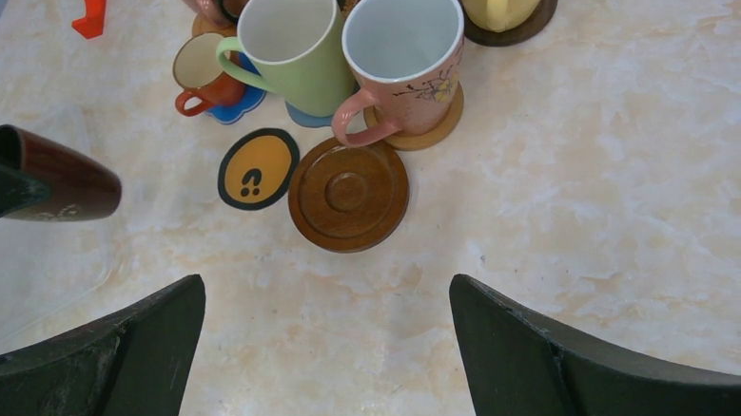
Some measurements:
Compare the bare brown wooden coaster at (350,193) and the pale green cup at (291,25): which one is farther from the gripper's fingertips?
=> pale green cup
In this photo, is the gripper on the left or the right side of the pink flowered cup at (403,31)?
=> left
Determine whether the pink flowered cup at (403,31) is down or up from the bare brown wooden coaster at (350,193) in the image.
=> up
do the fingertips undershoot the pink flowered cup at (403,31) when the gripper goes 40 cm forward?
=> no
